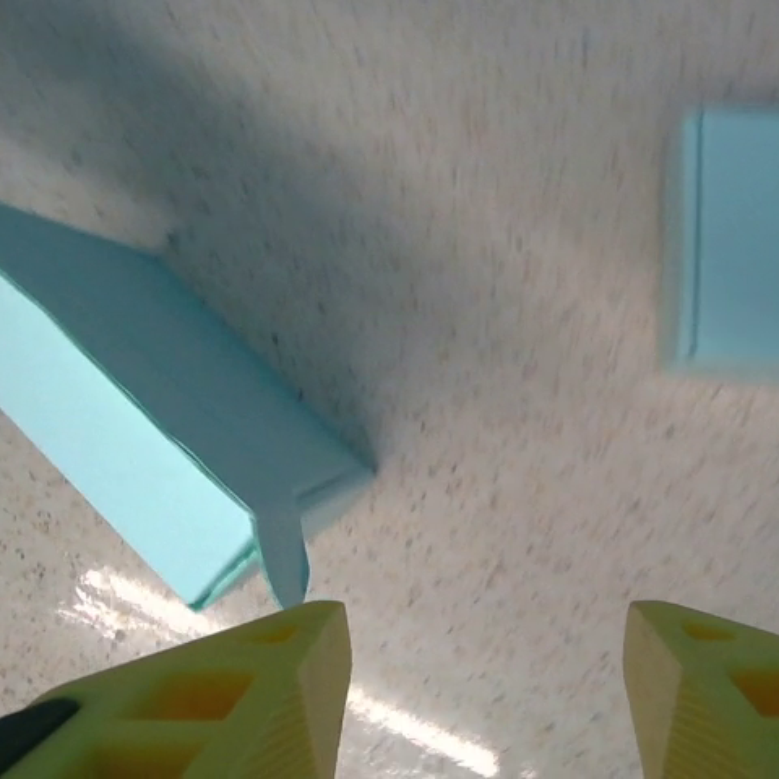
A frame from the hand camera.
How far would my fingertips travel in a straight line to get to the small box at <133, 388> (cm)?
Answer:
Around 12.3 centimeters to the small box at <133, 388>.
